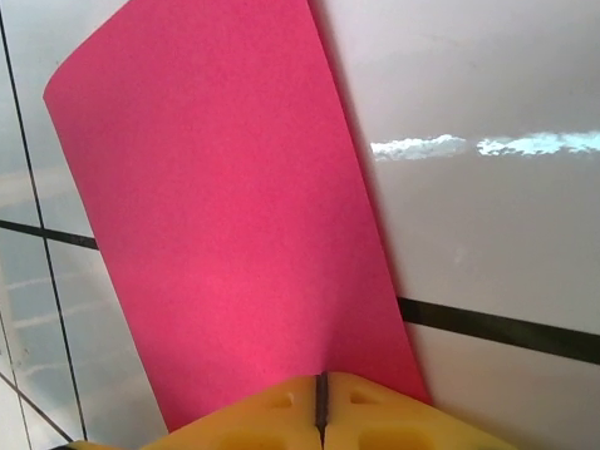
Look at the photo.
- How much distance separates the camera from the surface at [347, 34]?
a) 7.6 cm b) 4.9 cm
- a) 7.6 cm
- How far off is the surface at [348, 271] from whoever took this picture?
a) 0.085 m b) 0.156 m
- a) 0.085 m
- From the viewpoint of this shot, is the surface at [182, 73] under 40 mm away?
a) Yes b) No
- b) No
